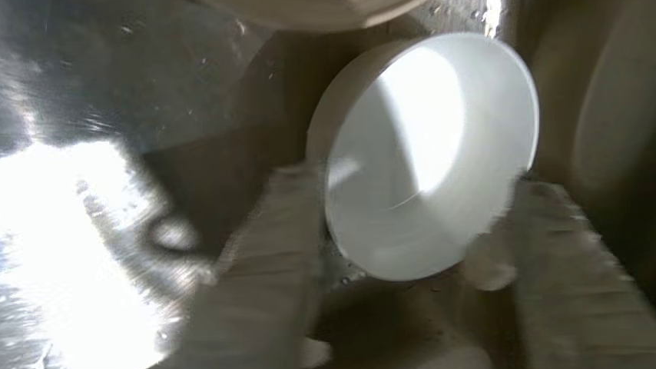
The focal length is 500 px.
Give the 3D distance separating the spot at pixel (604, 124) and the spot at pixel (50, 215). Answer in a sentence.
The straight-line distance between the spot at pixel (604, 124) and the spot at pixel (50, 215) is 26.8 centimeters.
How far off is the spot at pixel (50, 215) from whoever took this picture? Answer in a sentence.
Seen from the camera, the spot at pixel (50, 215) lies at a depth of 20.9 centimeters.
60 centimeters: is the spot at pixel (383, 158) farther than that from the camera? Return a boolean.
false
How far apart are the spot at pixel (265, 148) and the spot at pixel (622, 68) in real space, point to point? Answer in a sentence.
The spot at pixel (265, 148) and the spot at pixel (622, 68) are 18.4 centimeters apart.
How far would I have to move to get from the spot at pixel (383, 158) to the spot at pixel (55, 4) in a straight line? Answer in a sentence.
The spot at pixel (55, 4) lies at a distance from the spot at pixel (383, 158) of about 15.5 centimeters.
